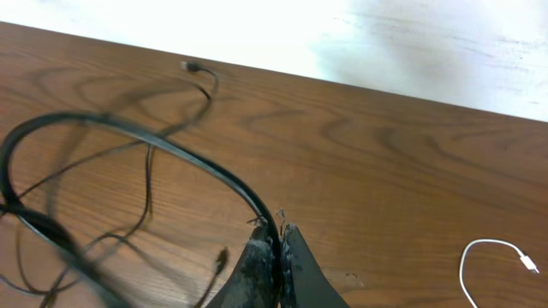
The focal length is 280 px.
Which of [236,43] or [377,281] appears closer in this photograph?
[377,281]

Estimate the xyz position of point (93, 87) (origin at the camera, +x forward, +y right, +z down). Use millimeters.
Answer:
(493, -318, -116)

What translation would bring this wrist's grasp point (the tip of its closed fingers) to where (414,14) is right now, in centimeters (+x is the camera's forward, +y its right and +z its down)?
(22.2, 16.5, -19.4)

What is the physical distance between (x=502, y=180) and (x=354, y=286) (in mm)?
283

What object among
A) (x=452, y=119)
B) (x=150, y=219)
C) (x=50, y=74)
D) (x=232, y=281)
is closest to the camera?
(x=232, y=281)

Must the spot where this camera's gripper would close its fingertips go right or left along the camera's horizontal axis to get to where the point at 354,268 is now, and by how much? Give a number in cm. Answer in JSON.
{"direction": "right", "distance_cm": 12.0}

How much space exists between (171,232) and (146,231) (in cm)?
3.8

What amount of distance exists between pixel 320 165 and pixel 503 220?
0.28m

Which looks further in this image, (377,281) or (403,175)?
(403,175)

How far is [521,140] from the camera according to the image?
44.3 centimetres

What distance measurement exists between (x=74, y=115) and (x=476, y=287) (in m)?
0.68

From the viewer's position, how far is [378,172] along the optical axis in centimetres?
43.5

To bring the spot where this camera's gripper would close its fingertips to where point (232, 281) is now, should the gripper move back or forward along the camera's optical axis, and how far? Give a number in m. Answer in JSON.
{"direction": "back", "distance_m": 0.032}

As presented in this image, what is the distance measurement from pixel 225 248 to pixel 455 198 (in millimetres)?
357

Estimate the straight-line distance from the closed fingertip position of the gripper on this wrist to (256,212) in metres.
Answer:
0.34

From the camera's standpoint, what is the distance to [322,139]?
1.489 feet

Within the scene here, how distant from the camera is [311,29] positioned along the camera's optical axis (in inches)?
14.79

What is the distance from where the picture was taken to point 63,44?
1.715 feet

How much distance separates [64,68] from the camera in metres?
0.51

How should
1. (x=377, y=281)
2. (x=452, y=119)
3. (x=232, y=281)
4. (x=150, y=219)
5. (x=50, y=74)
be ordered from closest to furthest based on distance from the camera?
(x=232, y=281), (x=377, y=281), (x=150, y=219), (x=452, y=119), (x=50, y=74)

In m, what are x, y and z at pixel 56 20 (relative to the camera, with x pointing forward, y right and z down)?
(0.496, -0.386, -0.237)

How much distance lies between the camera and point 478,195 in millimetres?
421

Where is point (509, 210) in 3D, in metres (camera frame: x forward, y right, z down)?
(0.413, 0.357, 0.088)

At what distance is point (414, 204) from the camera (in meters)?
0.42

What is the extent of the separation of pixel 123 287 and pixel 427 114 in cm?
54.4

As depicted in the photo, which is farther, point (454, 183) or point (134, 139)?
point (134, 139)

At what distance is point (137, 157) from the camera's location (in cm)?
45.3
